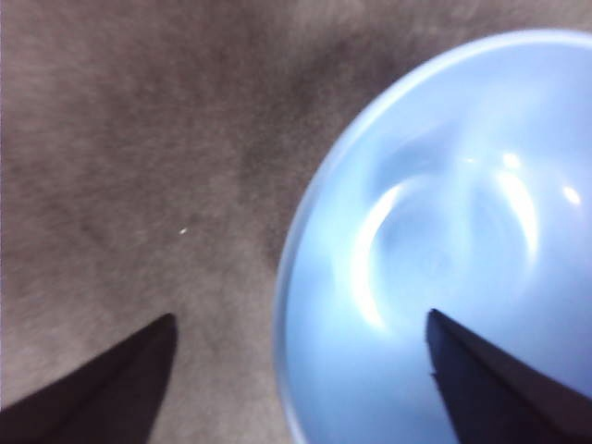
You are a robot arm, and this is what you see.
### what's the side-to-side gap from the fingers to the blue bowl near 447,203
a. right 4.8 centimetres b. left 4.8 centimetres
a. right 4.8 centimetres

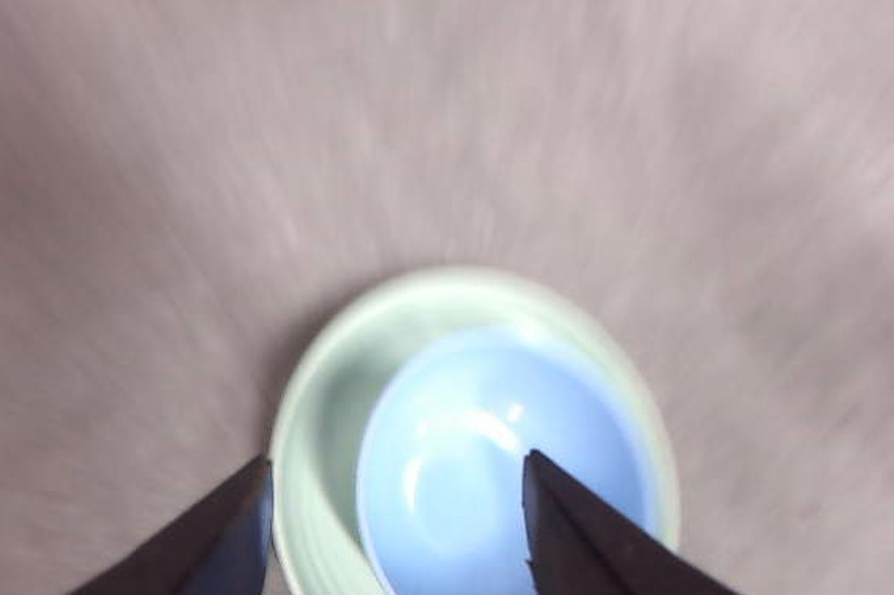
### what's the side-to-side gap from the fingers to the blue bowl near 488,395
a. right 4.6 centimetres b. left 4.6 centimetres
a. right 4.6 centimetres

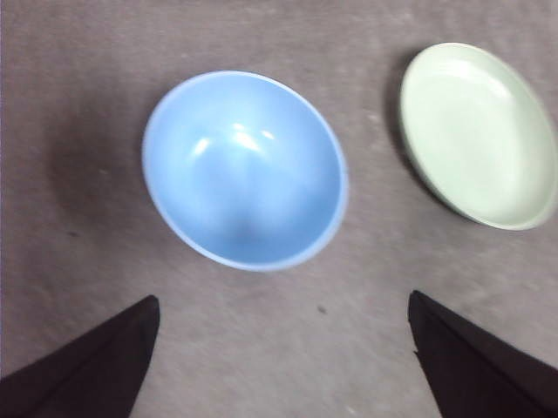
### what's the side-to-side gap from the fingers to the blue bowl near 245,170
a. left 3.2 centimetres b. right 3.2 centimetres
a. left 3.2 centimetres

